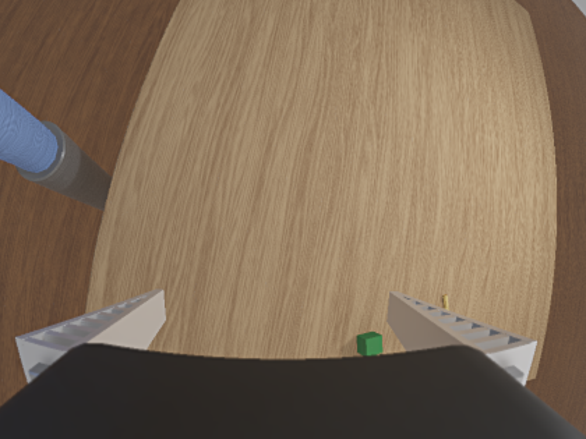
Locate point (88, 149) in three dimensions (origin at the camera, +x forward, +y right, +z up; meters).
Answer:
(1.084, -0.788, 0.257)

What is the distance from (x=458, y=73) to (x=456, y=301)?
50.3 cm

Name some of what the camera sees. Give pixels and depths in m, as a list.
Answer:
- cube (369, 343): 0.484 m

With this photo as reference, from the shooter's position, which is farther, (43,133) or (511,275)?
(511,275)

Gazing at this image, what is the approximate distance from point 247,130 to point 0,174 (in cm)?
120.1

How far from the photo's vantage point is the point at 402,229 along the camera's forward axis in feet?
1.81

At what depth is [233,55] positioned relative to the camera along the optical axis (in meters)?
0.48

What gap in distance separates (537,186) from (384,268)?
21.86 inches

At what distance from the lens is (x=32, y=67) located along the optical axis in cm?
100.1

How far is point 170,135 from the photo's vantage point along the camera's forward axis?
0.44 metres

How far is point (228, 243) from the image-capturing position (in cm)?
46.0

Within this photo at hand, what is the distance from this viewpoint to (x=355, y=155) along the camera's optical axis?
1.751 ft

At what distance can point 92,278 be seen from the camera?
396mm

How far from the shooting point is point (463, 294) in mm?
592

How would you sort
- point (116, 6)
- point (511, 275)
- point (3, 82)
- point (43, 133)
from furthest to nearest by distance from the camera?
point (116, 6) > point (3, 82) > point (511, 275) > point (43, 133)

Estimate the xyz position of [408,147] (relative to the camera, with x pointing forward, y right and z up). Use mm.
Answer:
(571, 212, 131)

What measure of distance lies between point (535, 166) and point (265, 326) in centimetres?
78.8

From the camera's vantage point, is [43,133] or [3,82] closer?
[43,133]
